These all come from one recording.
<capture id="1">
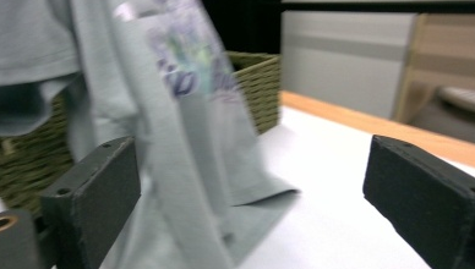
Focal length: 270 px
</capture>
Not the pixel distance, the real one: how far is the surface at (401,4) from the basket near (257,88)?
It comes to 859 mm.
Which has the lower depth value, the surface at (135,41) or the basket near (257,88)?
That's the surface at (135,41).
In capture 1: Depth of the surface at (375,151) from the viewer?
About 93 mm from the camera.
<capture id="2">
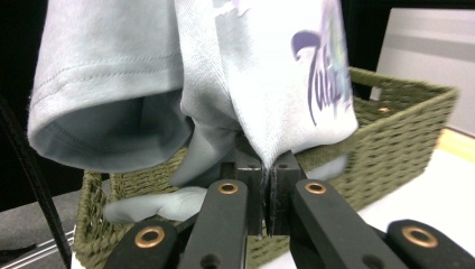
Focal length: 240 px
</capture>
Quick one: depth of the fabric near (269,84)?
Close to 98 mm.
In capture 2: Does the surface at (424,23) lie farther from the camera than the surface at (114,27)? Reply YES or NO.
YES.
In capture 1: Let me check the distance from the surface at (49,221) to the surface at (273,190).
Looks like 283 mm.
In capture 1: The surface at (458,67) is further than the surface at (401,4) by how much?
Around 234 mm, I think.
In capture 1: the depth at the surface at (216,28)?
Its depth is about 1461 mm.
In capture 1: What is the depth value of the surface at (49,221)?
Maybe 60 mm.
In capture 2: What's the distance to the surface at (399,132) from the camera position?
245 mm from the camera.
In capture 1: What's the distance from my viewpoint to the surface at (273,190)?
324 mm, roughly.
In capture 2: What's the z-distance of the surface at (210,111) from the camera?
108 mm from the camera.
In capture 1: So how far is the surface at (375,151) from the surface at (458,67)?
Estimated: 1442 mm.
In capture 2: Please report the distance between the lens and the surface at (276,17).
Roughly 102 mm from the viewpoint.
